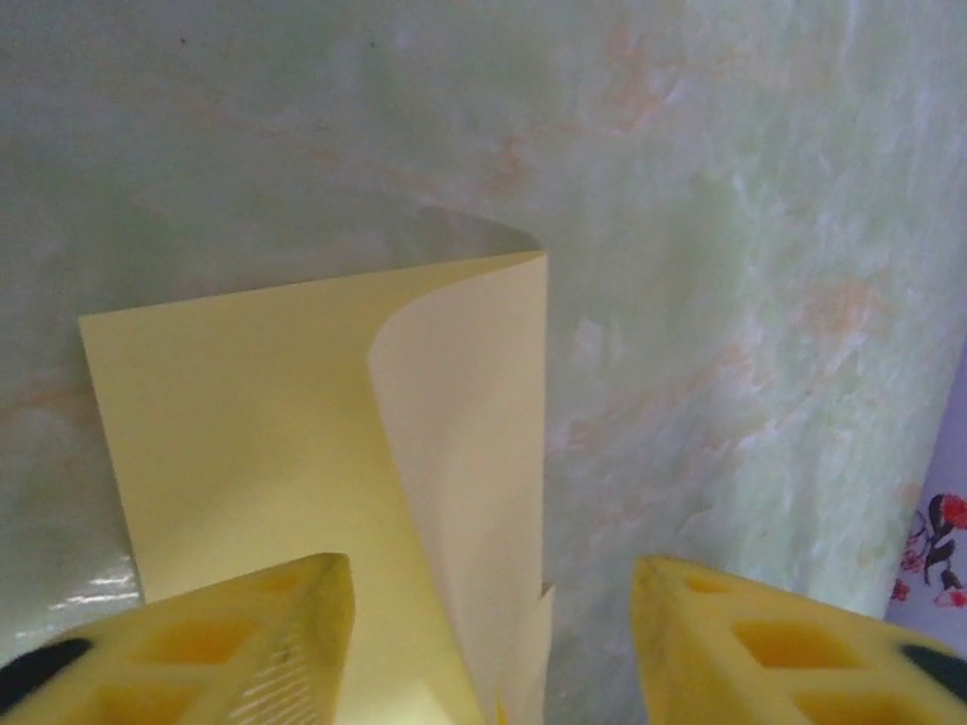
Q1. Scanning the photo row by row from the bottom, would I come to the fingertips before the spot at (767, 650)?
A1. No.

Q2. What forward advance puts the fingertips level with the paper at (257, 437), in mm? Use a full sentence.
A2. Depth-wise, along the approach, the paper at (257, 437) lies in front of the fingers by 17 mm.

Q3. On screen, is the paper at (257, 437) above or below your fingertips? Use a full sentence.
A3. In the image, the paper at (257, 437) is above the fingertips.

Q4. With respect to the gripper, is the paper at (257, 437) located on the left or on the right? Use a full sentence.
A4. Relative to the gripper, the paper at (257, 437) is on the left.

